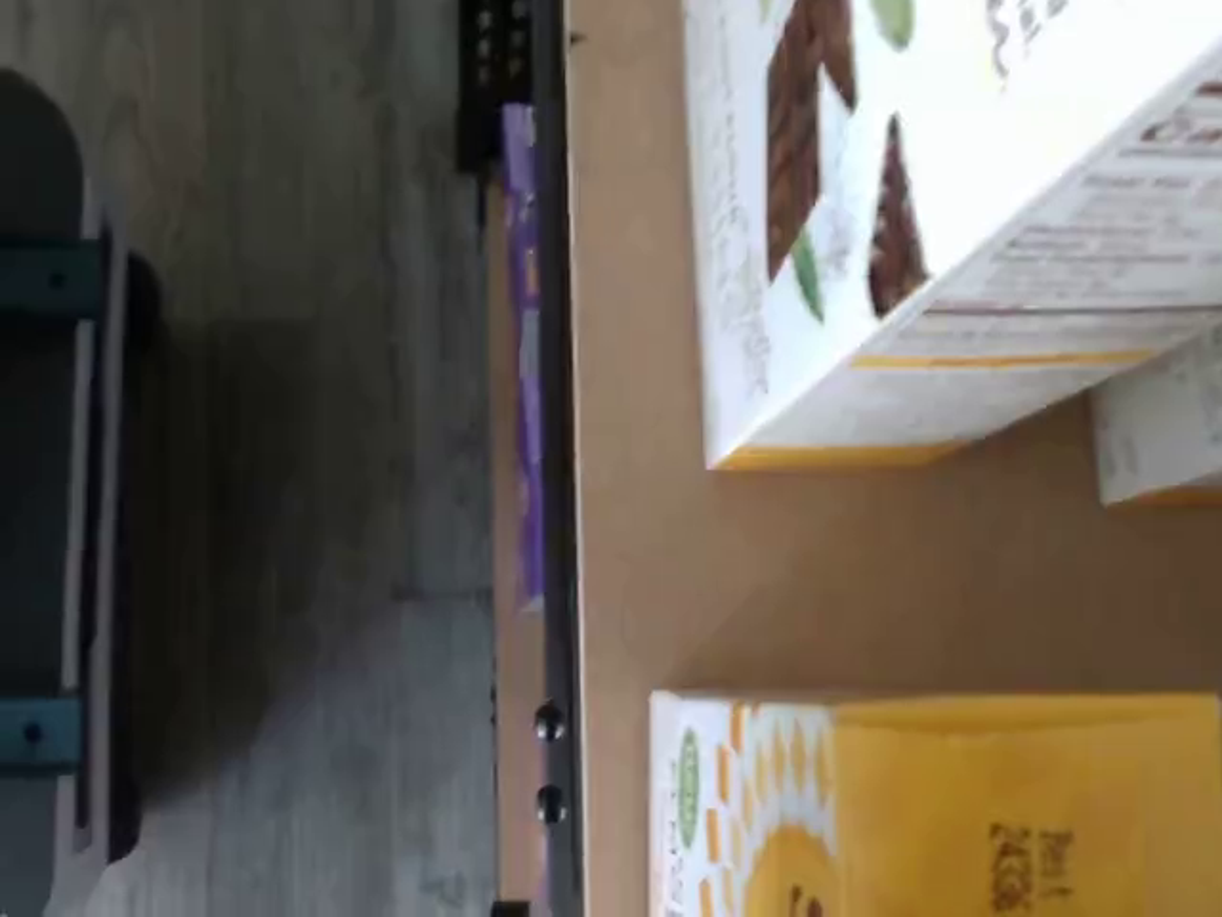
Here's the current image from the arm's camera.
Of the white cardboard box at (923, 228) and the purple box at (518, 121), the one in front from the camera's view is the white cardboard box.
